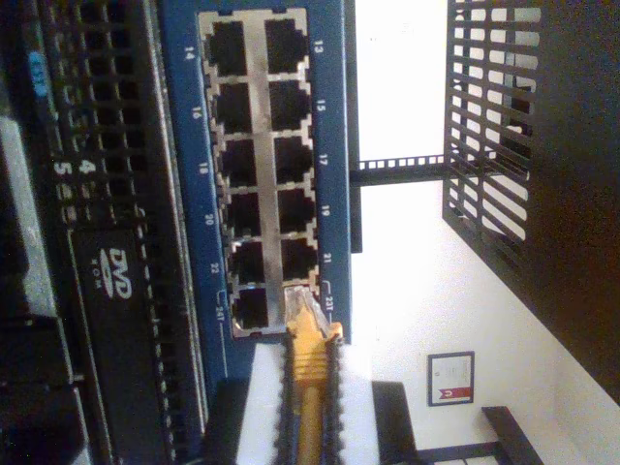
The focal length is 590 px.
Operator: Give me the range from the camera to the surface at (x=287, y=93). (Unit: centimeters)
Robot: roughly 15.1 centimeters
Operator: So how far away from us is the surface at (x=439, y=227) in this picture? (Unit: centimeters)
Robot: roughly 293.8 centimeters
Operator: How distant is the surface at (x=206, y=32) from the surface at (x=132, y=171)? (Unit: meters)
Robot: roughly 0.038 meters
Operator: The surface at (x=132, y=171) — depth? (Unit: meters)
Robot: roughly 0.141 meters
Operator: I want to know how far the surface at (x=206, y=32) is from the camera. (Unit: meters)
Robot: roughly 0.142 meters
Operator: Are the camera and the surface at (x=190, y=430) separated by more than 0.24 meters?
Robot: no
